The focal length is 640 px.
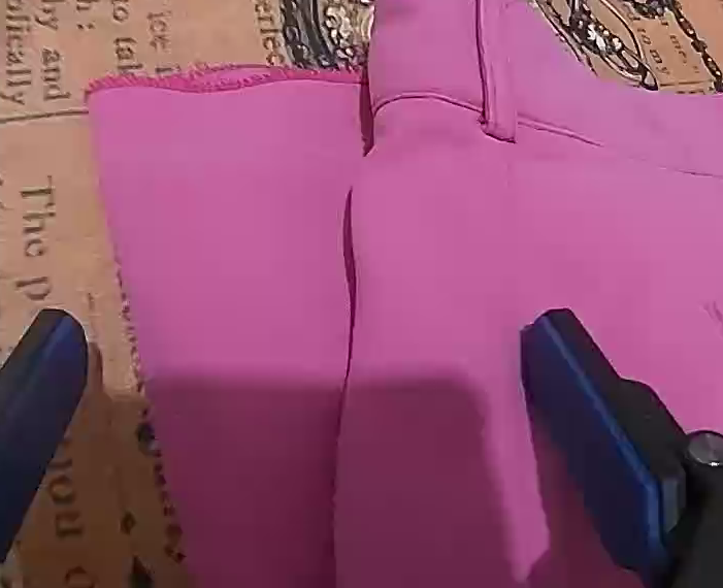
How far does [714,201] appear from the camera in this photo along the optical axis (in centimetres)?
18.3

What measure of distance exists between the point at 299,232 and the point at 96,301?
0.168 ft

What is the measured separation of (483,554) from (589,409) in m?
0.03

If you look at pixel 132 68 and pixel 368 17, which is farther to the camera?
pixel 368 17

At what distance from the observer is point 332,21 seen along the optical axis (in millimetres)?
189

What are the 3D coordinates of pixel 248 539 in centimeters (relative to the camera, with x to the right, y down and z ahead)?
(-2.1, 4.9, 11.6)

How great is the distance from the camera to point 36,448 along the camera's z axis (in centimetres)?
8.6

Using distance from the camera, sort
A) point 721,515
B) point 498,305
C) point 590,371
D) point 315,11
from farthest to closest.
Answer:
1. point 315,11
2. point 498,305
3. point 590,371
4. point 721,515

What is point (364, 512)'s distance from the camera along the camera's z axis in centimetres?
10.7

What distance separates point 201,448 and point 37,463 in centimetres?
3.9

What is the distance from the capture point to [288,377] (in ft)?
0.41

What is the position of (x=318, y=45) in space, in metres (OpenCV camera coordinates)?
(-0.013, -0.076, 0.185)

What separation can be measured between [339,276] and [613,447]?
71 millimetres

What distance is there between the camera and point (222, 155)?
0.485ft

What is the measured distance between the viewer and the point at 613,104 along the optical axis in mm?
178

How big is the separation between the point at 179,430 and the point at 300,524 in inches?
1.20

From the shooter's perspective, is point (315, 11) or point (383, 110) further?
point (315, 11)

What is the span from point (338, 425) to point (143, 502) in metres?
0.04

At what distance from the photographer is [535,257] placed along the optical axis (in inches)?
5.33

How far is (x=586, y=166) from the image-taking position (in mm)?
156

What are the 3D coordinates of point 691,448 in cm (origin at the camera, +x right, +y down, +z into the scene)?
(4.6, 2.4, 7.9)

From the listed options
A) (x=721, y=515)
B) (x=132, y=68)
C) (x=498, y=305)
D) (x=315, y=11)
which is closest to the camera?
(x=721, y=515)

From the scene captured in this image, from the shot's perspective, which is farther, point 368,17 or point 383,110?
point 368,17
